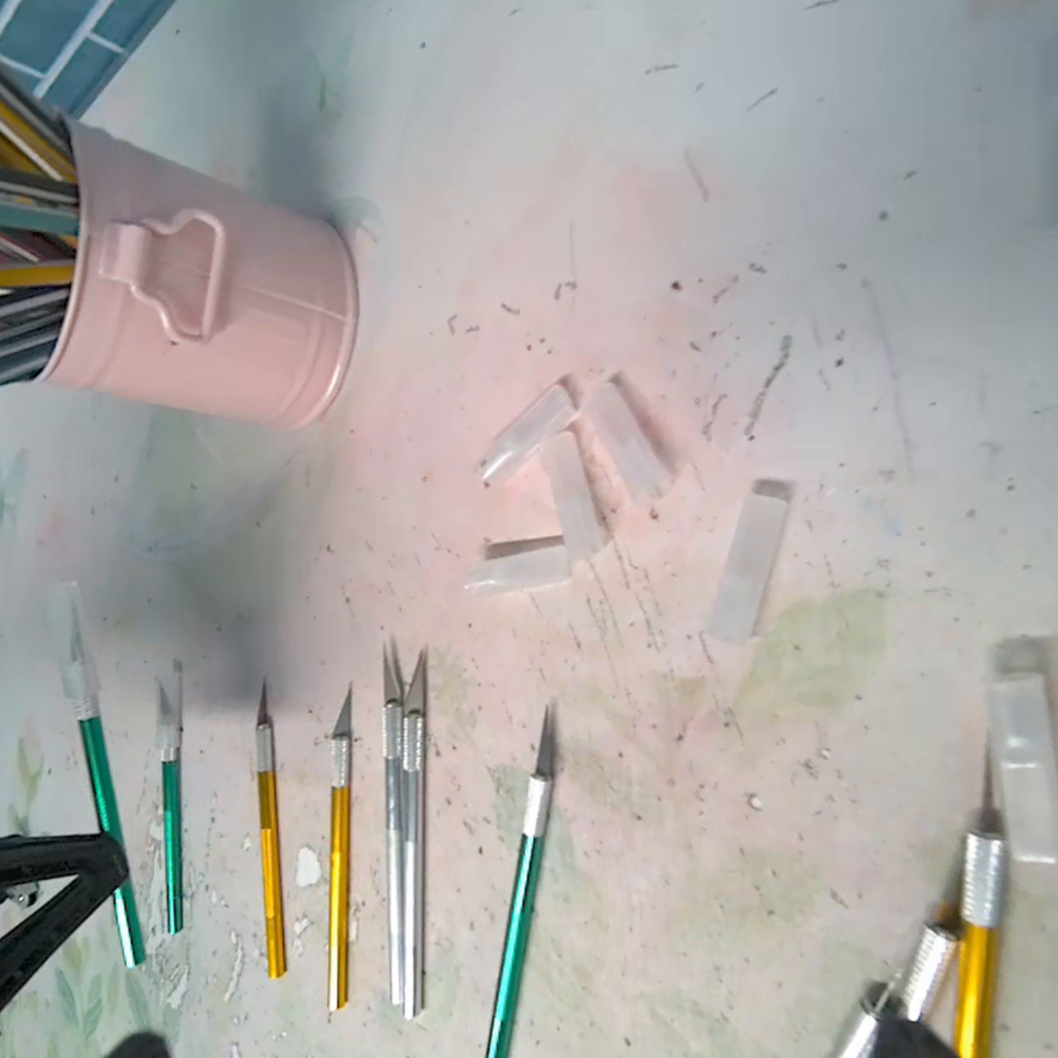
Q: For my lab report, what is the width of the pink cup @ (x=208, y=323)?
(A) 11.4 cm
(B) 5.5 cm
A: (A) 11.4 cm
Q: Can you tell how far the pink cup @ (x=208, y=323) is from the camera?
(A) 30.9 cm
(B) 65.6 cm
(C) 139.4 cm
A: (A) 30.9 cm
